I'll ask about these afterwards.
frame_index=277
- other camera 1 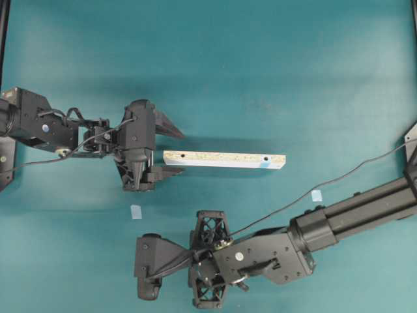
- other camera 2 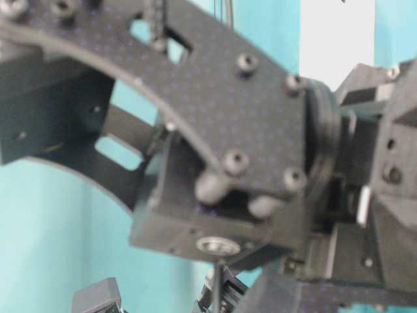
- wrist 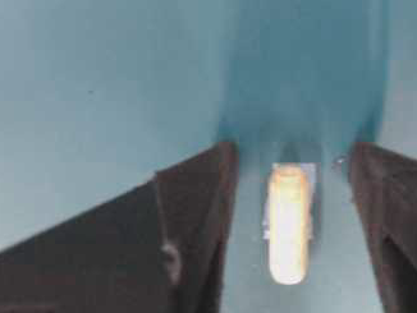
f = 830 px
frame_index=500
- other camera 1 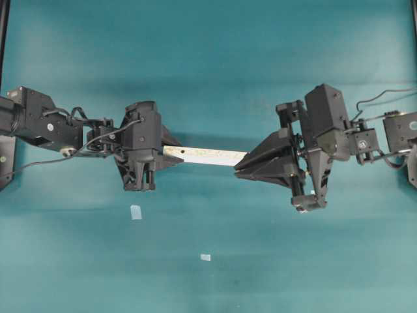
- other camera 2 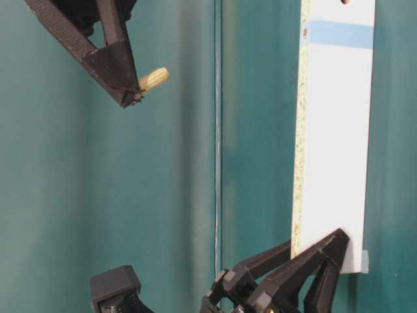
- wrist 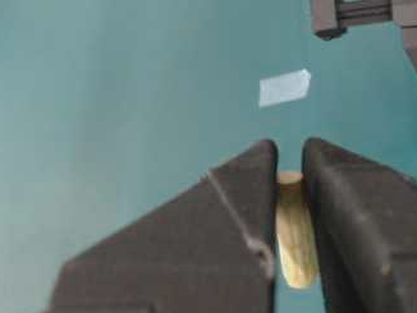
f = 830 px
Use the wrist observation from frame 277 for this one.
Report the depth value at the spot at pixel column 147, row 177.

~0.163 m

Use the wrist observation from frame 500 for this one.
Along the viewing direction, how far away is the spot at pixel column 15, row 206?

~0.417 m

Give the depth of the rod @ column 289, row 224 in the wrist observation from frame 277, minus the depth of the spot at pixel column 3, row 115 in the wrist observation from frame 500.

-0.303 m

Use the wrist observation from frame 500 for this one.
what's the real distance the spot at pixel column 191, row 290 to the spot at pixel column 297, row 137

~0.307 m

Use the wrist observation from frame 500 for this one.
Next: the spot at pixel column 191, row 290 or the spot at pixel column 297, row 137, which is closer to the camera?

the spot at pixel column 191, row 290

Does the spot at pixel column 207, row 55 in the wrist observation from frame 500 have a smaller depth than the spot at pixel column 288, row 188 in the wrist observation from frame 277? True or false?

false

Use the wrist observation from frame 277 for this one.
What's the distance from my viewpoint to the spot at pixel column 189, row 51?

~0.154 m

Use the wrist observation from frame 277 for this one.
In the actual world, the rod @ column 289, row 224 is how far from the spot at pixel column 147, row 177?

~0.029 m

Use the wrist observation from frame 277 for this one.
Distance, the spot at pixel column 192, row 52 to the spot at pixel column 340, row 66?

~0.028 m

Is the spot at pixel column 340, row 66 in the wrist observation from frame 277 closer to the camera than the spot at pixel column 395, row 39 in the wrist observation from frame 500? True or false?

true

